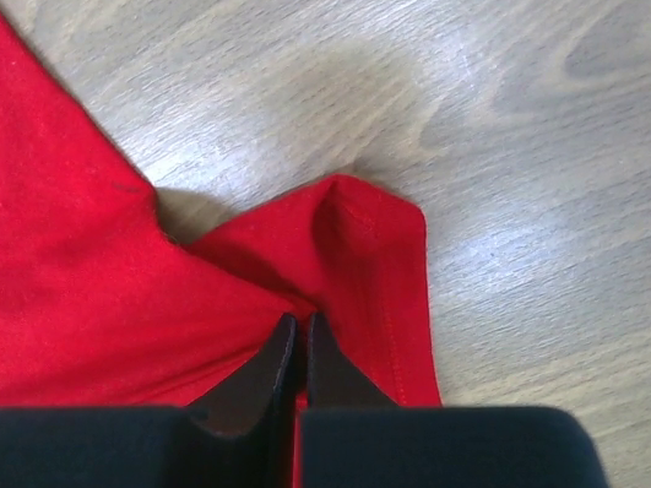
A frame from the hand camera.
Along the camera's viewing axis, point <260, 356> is 10.8 cm out.
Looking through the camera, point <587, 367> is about 16.8 cm away.
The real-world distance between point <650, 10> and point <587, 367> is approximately 11.3 cm.
